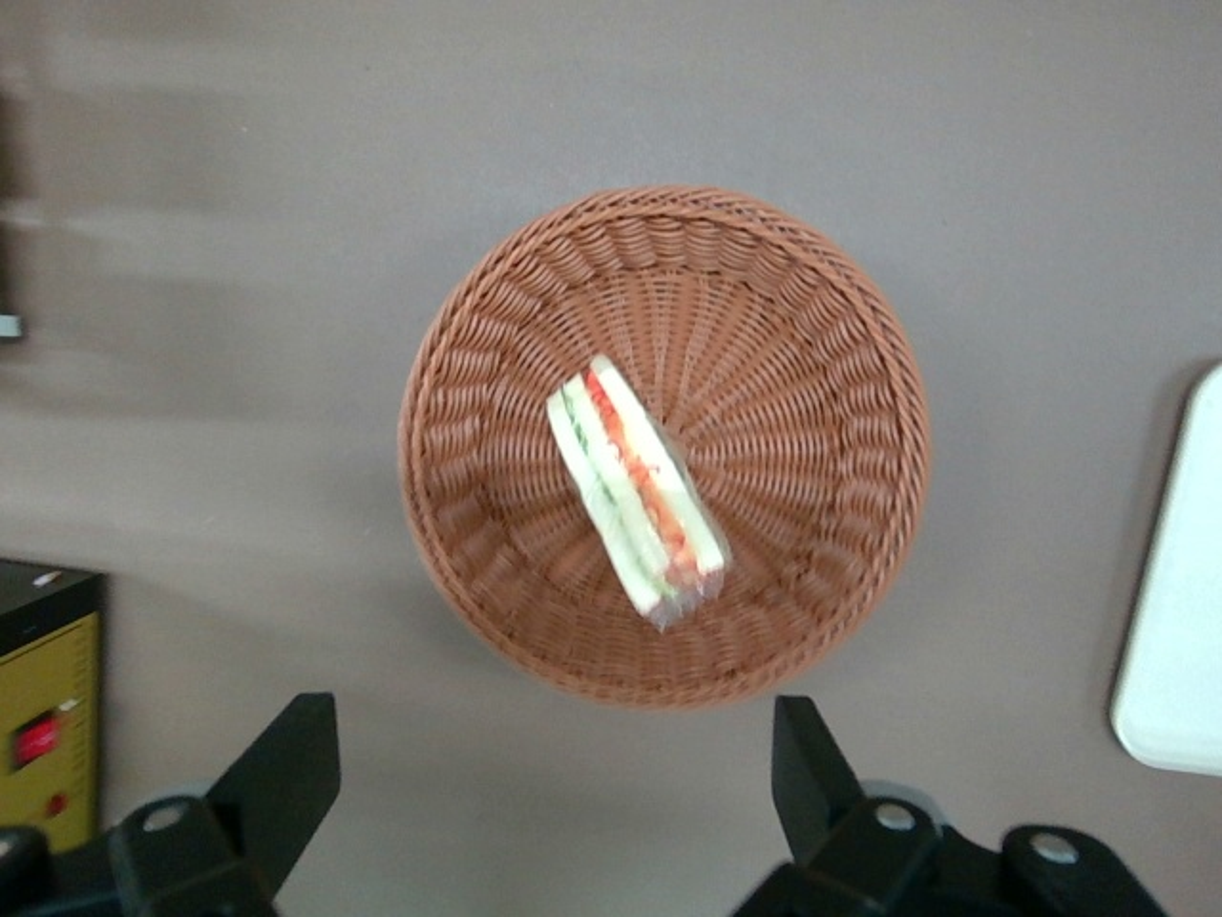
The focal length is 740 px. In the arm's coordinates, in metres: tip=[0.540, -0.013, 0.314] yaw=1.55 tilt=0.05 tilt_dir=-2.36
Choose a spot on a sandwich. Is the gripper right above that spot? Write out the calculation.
Sandwich: at (634, 490)
Going straight down, the gripper lands at: (604, 517)
Gap right in the image ≈ 0.016 m
Gap up in the image ≈ 0.013 m
Image right, in the arm's axes = (cos(yaw), sin(yaw)) = (cos(1.55), sin(1.55)) = (0.021, 1.000)
Image up, in the arm's axes = (-sin(yaw), cos(yaw)) = (-1.000, 0.021)
Move = gap right · image right + gap up · image up = 0.016 · (0.021, 1.000) + 0.013 · (-1.000, 0.021) = (-0.013, 0.016) m
New position = tip + move = (0.540, -0.013) + (-0.013, 0.016) = (0.527, 0.003) m
Length of the move = √((-0.013)² + 0.016²) = 0.021 m
Lined up (within 0.02 m)? 0.021 ≥ 0.02, so no
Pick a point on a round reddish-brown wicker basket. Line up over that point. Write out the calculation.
Round reddish-brown wicker basket: at (802, 344)
Going straight down, the gripper lands at: (604, 517)
Gap right in the image ≈ 0.116 m
Gap up in the image ≈ 0.087 m
Image right, in the arm's axes = (cos(yaw), sin(yaw)) = (cos(1.55), sin(1.55)) = (0.021, 1.000)
Image up, in the arm's axes = (-sin(yaw), cos(yaw)) = (-1.000, 0.021)
Move = gap right · image right + gap up · image up = 0.116 · (0.021, 1.000) + 0.087 · (-1.000, 0.021) = (-0.085, 0.118) m
New position = tip + move = (0.540, -0.013) + (-0.085, 0.118) = (0.455, 0.105) m
Length of the move = √((-0.085)² + 0.118²) = 0.145 m
Lined up already (within 0.02 m)? 0.145 ≥ 0.02, so no
